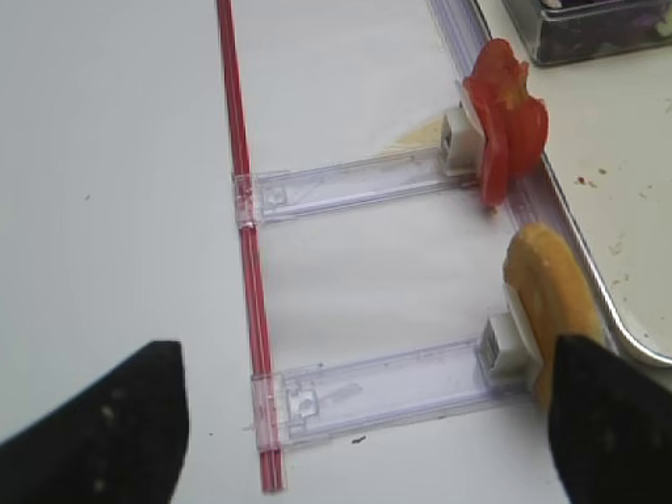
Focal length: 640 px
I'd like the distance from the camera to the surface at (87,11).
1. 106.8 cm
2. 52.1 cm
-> 2
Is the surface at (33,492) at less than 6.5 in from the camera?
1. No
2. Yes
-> 2
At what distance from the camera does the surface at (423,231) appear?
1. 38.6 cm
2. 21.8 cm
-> 1
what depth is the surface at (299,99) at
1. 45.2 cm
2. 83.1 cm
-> 1
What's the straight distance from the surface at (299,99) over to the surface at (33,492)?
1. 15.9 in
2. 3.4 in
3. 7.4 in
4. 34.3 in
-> 1
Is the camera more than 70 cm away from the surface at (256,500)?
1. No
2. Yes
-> 1
